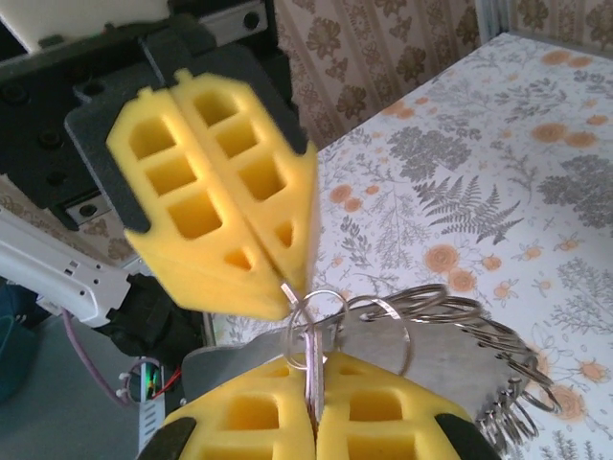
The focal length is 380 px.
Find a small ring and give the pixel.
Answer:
[308, 315]

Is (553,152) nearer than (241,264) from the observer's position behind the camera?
No

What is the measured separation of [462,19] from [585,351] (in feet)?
2.175

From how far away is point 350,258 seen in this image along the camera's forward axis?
52.3cm

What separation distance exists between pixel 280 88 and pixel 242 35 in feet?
0.078

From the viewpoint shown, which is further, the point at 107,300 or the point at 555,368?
the point at 107,300

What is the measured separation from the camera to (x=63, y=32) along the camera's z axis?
0.106 meters

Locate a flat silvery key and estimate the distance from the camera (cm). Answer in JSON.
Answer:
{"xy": [312, 359], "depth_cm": 7.3}

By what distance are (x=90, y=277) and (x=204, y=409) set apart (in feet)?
1.365

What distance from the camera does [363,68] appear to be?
72.6cm

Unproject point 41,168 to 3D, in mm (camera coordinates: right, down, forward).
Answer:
(-82, -19, 113)

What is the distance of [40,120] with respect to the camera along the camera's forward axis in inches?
4.03

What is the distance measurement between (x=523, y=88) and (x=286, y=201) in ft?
2.092

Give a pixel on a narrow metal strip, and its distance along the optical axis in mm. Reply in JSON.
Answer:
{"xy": [290, 291], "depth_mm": 87}

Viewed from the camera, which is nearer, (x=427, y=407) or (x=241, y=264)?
(x=427, y=407)

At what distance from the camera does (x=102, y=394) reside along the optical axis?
1.889 feet

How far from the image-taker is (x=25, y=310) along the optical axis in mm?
754

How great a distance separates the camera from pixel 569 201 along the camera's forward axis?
429 millimetres

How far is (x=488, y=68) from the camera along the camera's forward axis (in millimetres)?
655

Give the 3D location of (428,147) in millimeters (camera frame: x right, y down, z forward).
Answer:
(190, -132, 596)
